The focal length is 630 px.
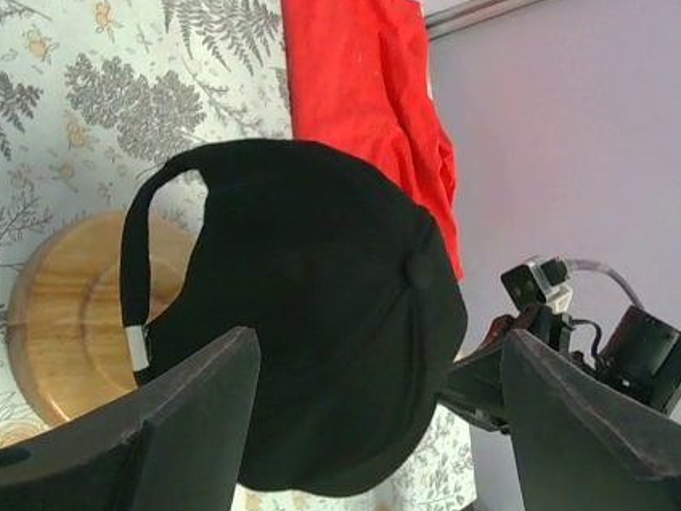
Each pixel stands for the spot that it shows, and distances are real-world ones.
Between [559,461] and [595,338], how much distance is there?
766mm

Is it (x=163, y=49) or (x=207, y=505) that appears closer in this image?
(x=207, y=505)

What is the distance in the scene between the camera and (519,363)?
5.10 inches

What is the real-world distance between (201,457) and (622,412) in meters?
0.069

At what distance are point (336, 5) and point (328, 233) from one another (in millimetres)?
479

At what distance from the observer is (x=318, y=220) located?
0.289 m

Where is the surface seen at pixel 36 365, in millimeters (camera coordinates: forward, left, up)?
(361, 170, -62)

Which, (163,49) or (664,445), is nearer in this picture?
(664,445)

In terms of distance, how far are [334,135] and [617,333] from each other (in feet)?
1.120

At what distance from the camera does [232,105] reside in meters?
0.556

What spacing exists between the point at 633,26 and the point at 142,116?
653 mm

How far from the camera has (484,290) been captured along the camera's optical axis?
901 mm

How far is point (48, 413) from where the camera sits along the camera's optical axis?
37.1 cm

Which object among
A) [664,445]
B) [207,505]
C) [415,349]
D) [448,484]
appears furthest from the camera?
[448,484]

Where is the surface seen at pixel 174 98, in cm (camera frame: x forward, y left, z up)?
(50.2, 13.0, 12.3)

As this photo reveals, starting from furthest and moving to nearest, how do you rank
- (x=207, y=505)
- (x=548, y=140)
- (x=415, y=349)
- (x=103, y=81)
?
(x=548, y=140) > (x=103, y=81) > (x=415, y=349) > (x=207, y=505)

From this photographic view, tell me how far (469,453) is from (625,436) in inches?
31.75

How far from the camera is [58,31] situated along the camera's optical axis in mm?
429

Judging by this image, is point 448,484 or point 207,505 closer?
point 207,505

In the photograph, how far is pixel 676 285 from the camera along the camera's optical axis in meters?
0.752

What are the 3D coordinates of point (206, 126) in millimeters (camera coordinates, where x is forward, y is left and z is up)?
(526, 110, 107)

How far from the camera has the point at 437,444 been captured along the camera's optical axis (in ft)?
2.495

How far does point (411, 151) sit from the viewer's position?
77.5 cm
